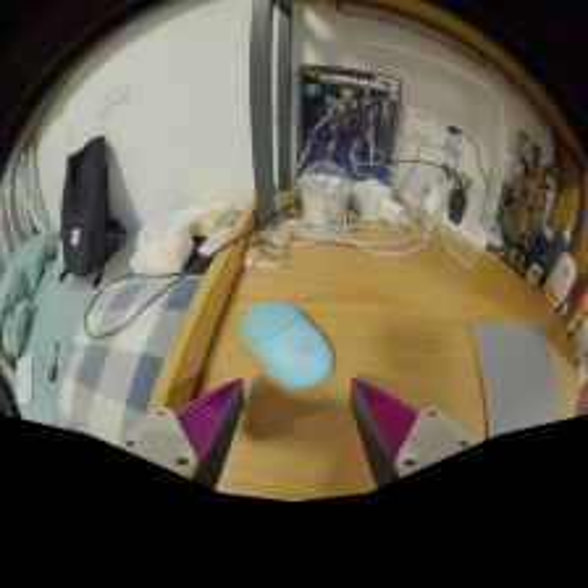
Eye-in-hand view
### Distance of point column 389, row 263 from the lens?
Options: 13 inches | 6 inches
13 inches

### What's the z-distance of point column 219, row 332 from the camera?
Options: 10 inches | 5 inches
10 inches

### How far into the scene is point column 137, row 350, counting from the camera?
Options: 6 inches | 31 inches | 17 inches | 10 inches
10 inches

